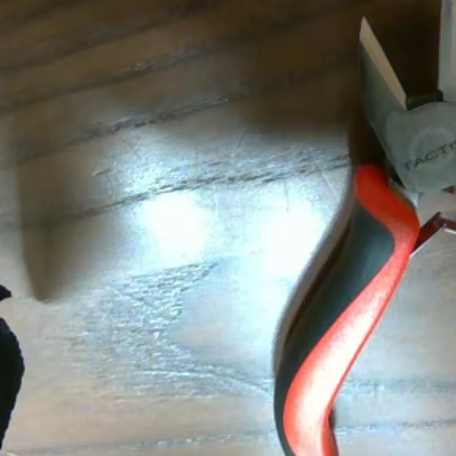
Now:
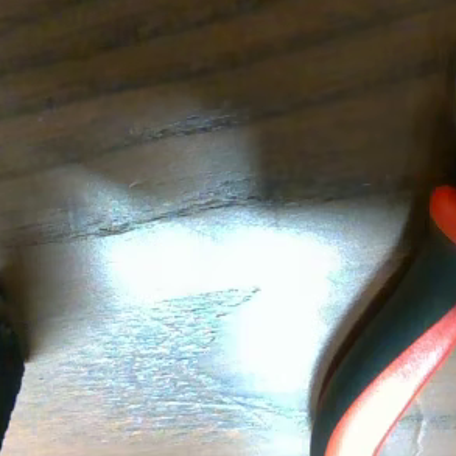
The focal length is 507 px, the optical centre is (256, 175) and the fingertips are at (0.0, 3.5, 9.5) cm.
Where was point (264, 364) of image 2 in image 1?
[228, 334]
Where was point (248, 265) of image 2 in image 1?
[204, 242]
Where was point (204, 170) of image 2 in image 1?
[157, 158]
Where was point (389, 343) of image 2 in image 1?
[328, 314]
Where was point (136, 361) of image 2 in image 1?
[113, 334]
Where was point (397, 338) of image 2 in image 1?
[334, 309]
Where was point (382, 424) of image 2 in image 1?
[326, 392]
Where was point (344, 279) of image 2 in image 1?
[292, 253]
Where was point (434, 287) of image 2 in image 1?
[363, 259]
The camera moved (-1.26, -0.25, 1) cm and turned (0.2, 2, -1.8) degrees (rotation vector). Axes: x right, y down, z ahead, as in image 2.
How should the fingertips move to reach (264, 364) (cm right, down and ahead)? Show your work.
Same point in image 1: (228, 334)
Lens distortion: small
Corrected for the turn = (228, 334) rotated by (-0.2, -2, 1.8) degrees = (205, 335)
Parallax in x = 205 - 264 = -59 px
Pixels from centre = 205 - 256 = -51 px
Depth = (focal length · move right - pixels from centre · move ahead) / parallax = (507 · (-1.26) - (-51) · 1) / (-59) = (-638.82 - (-51)) / (-59) = -587.82 / (-59) = 10.0 cm
Right of the camera = (x - centre x) · depth / focal length = (264 - 256) · 10.0 / 507 = 0.2 cm
Down from the camera = (y - centre y) · depth / focal length = (364 - 175) · 10.0 / 507 = 3.7 cm
Offset = (right, down, depth) - fingertips = (0.2, 3.7, 10.0) - (0.0, 3.5, 9.5) = (0.2, 0.2, 0.5) cm
Between the fingers? yes
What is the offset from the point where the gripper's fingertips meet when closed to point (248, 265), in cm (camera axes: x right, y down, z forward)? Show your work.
Same point in image 1: (204, 242)
Lens distortion: small
Corrected for the turn = (204, 242) rotated by (-0.2, -2, 1.8) degrees = (184, 242)
Parallax in x = 184 - 248 = -64 px
Pixels from centre = 184 - 256 = -72 px
Depth = (focal length · move right - pixels from centre · move ahead) / parallax = (507 · (-1.26) - (-72) · 1) / (-64) = (-638.82 - (-72)) / (-64) = -566.82 / (-64) = 8.9 cm
Right of the camera = (x - centre x) · depth / focal length = (248 - 256) · 8.9 / 507 = -0.1 cm
Down from the camera = (y - centre y) · depth / focal length = (265 - 175) · 8.9 / 507 = 1.6 cm
Offset = (right, down, depth) - fingertips = (-0.1, 1.6, 8.9) - (0.0, 3.5, 9.5) = (-0.1, -1.9, -0.6) cm
Between the fingers? no
